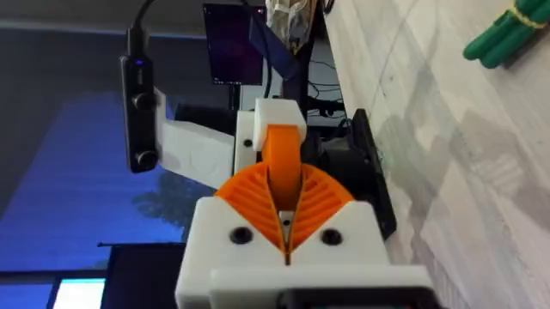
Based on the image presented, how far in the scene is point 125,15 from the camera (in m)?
3.205

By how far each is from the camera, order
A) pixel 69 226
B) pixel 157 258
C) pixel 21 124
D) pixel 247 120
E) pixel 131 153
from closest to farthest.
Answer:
pixel 247 120 → pixel 131 153 → pixel 157 258 → pixel 69 226 → pixel 21 124

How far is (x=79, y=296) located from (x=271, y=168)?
8.420 feet

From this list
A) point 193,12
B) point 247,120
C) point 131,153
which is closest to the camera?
point 247,120

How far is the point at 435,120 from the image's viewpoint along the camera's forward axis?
310 mm

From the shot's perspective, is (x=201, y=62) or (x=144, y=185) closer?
(x=144, y=185)

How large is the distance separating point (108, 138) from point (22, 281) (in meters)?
1.183

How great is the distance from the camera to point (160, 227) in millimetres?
2432

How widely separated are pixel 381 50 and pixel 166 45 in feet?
10.152

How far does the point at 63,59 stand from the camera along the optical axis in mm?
3032

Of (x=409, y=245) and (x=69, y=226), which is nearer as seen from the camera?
(x=409, y=245)

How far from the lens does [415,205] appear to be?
340 mm

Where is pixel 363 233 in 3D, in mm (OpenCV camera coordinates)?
(37, 36, 136)

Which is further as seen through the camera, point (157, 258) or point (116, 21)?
point (116, 21)

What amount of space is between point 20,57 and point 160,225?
217.2 centimetres

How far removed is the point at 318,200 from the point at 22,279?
279.4cm

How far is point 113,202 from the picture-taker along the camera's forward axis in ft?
8.095

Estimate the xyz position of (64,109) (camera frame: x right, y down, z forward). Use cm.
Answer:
(-189.7, -36.0, 278.4)

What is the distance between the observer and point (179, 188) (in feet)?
8.542

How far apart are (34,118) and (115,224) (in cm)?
124.6

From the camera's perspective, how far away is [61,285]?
214.7 cm

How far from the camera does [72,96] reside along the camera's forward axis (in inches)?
112.49

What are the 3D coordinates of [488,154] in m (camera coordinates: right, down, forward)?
(0.161, 0.004, 0.241)
